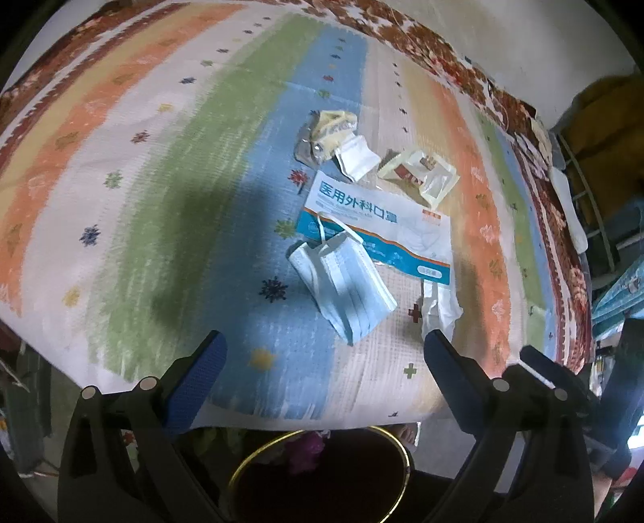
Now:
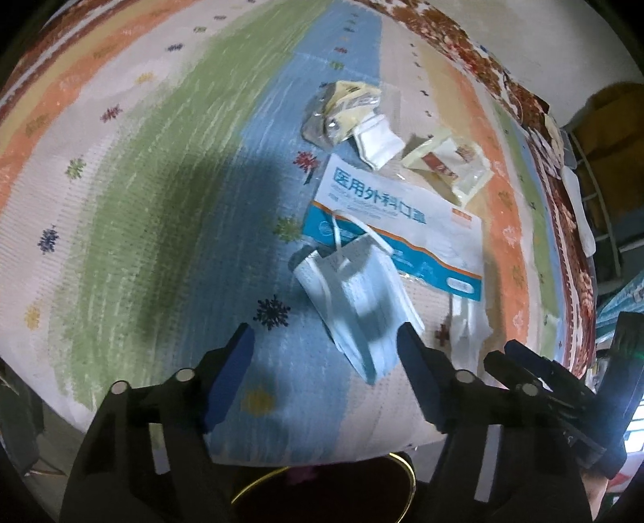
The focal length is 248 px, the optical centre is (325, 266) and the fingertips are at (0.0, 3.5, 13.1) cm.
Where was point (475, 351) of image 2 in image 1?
[447, 329]
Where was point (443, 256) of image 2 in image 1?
[414, 249]
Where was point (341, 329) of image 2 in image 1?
[326, 302]
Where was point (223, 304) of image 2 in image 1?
[237, 282]
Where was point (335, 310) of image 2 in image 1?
[321, 288]
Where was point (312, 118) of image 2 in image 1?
[302, 143]
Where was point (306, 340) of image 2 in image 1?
[299, 311]
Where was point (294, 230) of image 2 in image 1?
[289, 229]
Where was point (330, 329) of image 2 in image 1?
[317, 302]
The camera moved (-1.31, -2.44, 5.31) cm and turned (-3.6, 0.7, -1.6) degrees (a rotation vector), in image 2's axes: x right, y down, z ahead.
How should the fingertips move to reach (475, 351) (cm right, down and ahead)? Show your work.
In image 1: (447, 329)
Lens distortion: too large to triangulate
Depth ≈ 19.5 cm
Right of the camera ≈ 14.3 cm
Down from the camera ≈ 8.1 cm
Offset = (right, down, depth) - fingertips = (14.3, 8.1, 19.5) - (0.0, 3.5, 13.1) = (14.3, 4.6, 6.4) cm
Between the fingers? no
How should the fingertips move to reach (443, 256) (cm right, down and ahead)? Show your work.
In image 1: (414, 249)
Lens distortion: too large to triangulate
Depth ≈ 21.1 cm
Right of the camera ≈ 10.9 cm
Down from the camera ≈ -0.9 cm
Offset = (right, down, depth) - fingertips = (10.9, -0.9, 21.1) - (0.0, 3.5, 13.1) = (10.9, -4.4, 8.0) cm
Between the fingers? no
